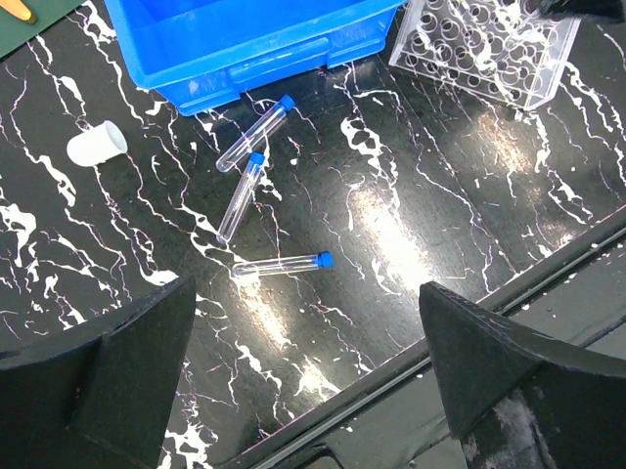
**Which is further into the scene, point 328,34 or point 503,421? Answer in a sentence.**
As for point 328,34 and point 503,421, the farther away is point 328,34.

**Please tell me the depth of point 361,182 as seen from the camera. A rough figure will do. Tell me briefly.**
Along the camera's viewing axis, point 361,182 is 338 mm out.

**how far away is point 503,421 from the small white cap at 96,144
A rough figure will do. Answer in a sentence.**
Measured in 3D, the distance from the small white cap at 96,144 to point 503,421 is 341 mm.

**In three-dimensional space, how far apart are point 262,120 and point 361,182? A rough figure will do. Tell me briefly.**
The estimated distance from point 361,182 to point 262,120 is 103 mm.

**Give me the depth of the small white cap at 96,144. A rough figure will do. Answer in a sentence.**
In camera coordinates, the small white cap at 96,144 has a depth of 313 mm.

